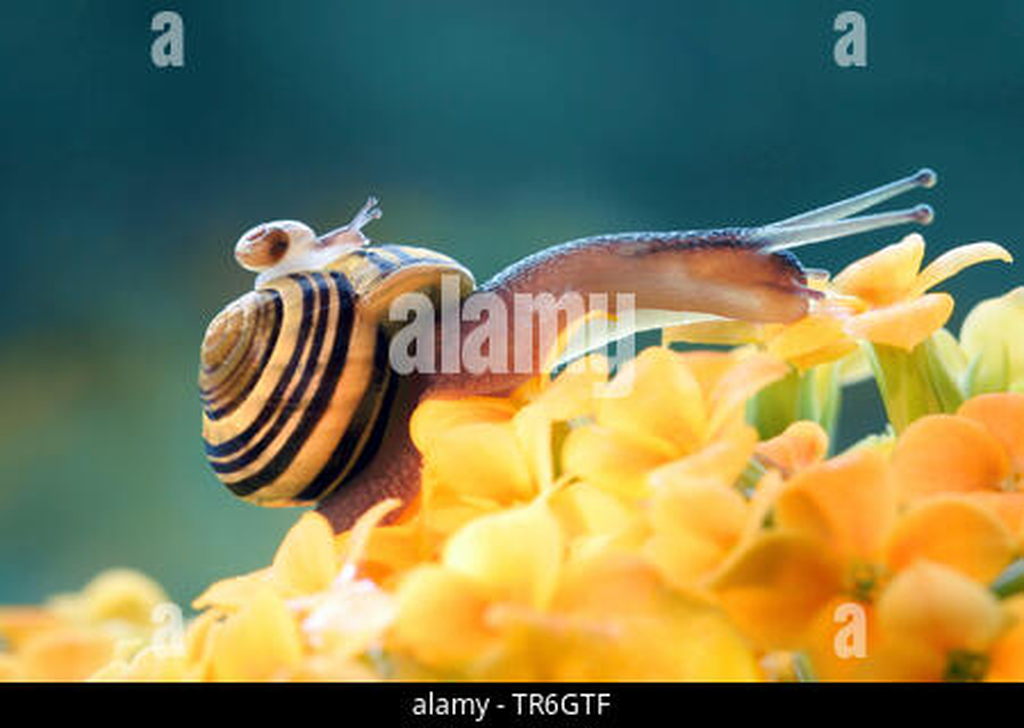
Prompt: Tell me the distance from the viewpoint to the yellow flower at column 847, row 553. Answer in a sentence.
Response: The yellow flower at column 847, row 553 appears at a camera distance of 9.8 cm.

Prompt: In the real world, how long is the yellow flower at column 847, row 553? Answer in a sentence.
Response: Lengthwise, the yellow flower at column 847, row 553 comes in at around 1.7 cm.

